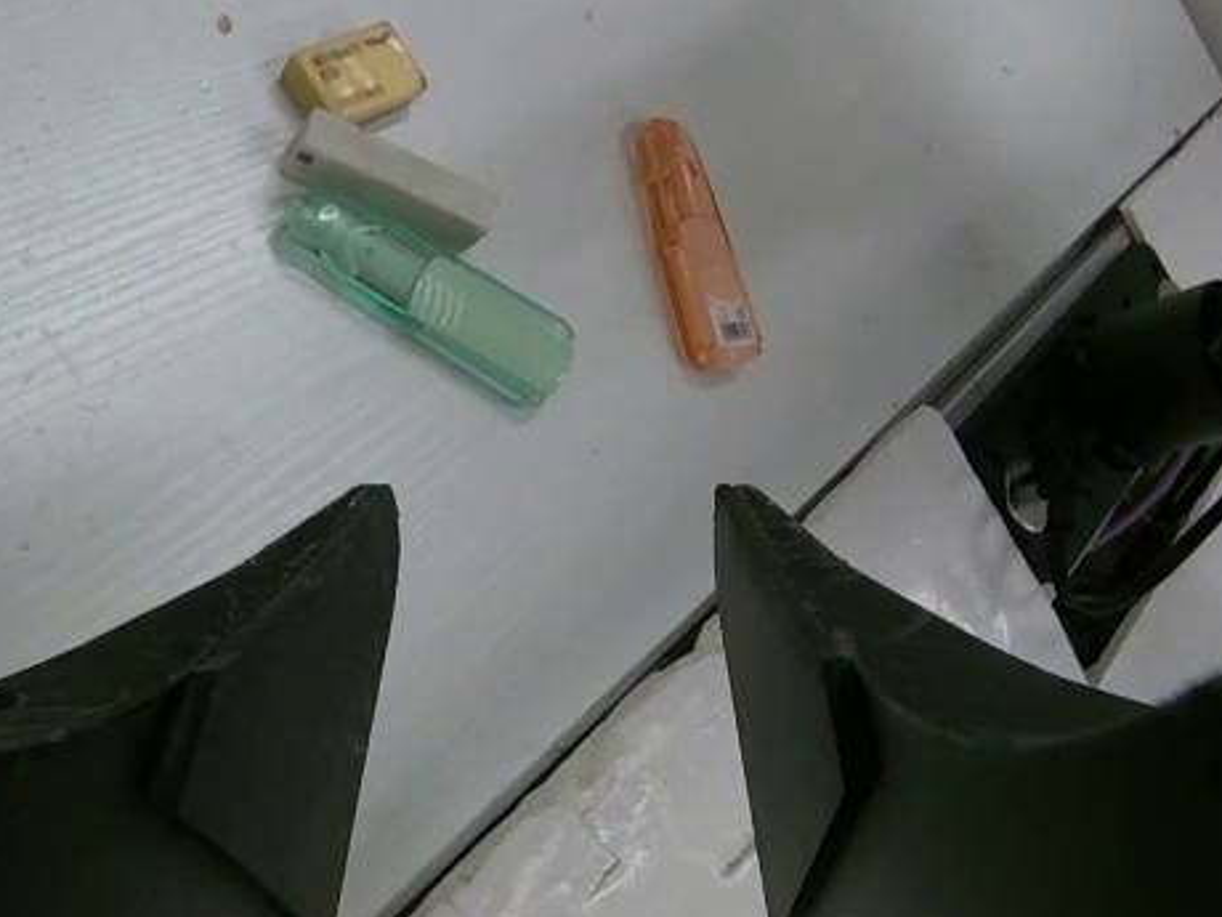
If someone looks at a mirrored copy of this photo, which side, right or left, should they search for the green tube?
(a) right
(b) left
(a)

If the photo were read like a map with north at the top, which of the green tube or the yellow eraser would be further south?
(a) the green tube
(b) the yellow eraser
(a)

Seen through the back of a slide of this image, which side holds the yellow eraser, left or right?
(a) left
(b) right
(b)

